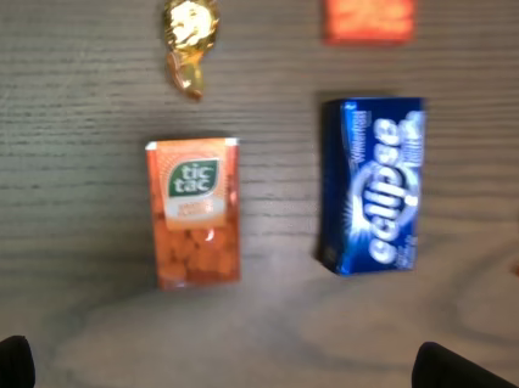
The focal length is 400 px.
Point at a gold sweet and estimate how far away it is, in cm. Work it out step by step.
Pixel: (187, 29)
Edge pixels: (166, 49), (210, 49)
Apparent span = 210 - 166 = 44 px
Actual span: about 1.8 cm
Distance = focal length * actual span / apparent span = 400 * 1.8 / 44 = 16.4 cm
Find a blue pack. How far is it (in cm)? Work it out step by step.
Pixel: (373, 184)
Edge pixels: (367, 272), (373, 97)
Apparent span = sqrt((373 - 367)^2 + (272 - 97)^2) = 175 px
Actual span: about 7.5 cm
Distance = focal length * actual span / apparent span = 400 * 7.5 / 175 = 17.1 cm
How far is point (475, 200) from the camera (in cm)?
20.5
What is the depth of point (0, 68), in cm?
15.8
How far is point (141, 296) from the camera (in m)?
0.183
